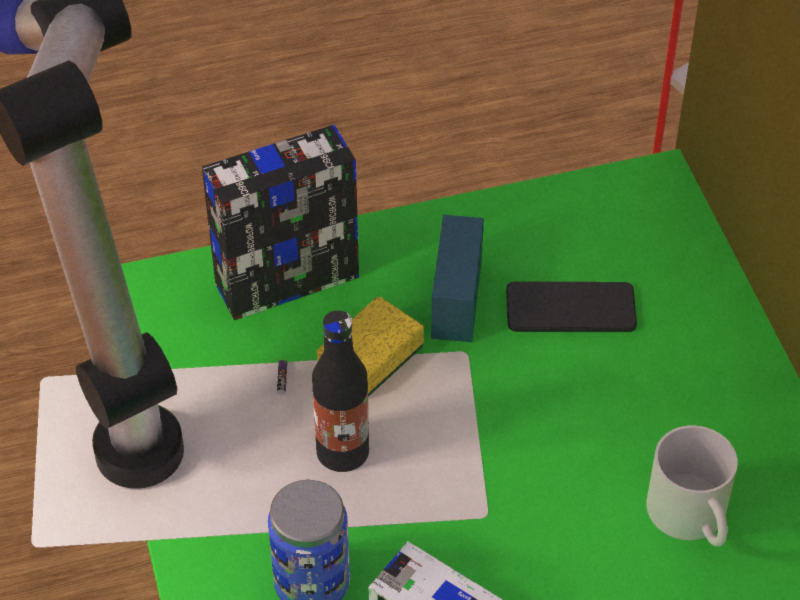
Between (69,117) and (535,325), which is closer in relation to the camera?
(69,117)

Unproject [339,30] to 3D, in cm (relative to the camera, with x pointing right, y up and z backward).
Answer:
(-11.8, 52.6, -370.4)

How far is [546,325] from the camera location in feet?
7.399

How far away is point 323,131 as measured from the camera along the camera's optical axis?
2.182 metres

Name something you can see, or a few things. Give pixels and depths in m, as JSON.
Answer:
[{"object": "jar", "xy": [309, 542], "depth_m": 1.910}, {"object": "sponge", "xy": [383, 340], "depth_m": 2.200}]

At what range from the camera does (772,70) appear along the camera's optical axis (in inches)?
82.64

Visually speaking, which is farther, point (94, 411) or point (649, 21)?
point (649, 21)

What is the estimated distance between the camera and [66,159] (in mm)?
1838

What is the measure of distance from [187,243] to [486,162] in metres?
0.569

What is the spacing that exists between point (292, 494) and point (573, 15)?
1.995 m

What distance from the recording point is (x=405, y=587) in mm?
1943

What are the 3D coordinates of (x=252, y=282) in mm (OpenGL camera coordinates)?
(-173, 21, -2233)

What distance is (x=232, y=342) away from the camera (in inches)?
88.57

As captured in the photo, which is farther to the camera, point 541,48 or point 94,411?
point 541,48

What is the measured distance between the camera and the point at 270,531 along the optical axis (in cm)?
193.7

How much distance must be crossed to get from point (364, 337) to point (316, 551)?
0.355m

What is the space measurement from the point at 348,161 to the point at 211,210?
16.9 centimetres

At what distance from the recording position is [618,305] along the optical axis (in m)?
2.275
